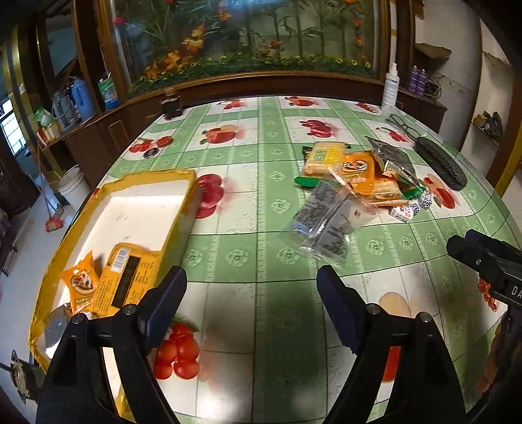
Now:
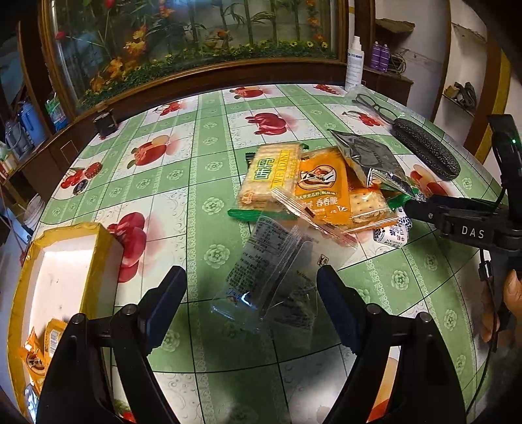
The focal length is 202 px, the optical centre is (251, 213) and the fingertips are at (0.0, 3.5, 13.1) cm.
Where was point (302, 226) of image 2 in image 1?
[346, 191]
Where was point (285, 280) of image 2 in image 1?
[334, 219]
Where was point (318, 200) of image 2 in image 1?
[353, 178]
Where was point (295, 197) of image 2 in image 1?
[340, 175]
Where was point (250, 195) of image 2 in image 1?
[311, 169]
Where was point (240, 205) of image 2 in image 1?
[303, 175]
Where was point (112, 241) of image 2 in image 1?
[197, 188]
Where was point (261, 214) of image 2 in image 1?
[320, 180]
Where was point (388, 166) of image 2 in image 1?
[402, 163]
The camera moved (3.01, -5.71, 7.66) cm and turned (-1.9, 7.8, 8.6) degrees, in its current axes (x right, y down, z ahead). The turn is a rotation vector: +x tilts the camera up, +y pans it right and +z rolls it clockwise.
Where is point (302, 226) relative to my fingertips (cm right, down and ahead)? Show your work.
In image 1: (346, 191)
Lens distortion: too large to triangulate
Depth by eye ≈ 14.0 cm
Right of the camera ≈ 3.7 cm
Down from the camera ≈ 0.9 cm
From the fingertips = (right, down, depth) − fingertips = (3.7, 0.9, 14.0) − (0.0, 3.5, 13.1) = (3.7, -2.6, 0.9) cm
Between the fingers? no
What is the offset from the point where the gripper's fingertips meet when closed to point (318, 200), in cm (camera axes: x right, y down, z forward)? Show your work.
In image 1: (353, 178)
Lens distortion: too large to triangulate
Depth by eye ≈ 16.1 cm
Right of the camera ≈ 5.6 cm
Down from the camera ≈ -1.1 cm
From the fingertips = (right, down, depth) − fingertips = (5.6, -1.1, 16.1) − (0.0, 3.5, 13.1) = (5.6, -4.6, 3.0) cm
Between the fingers? no
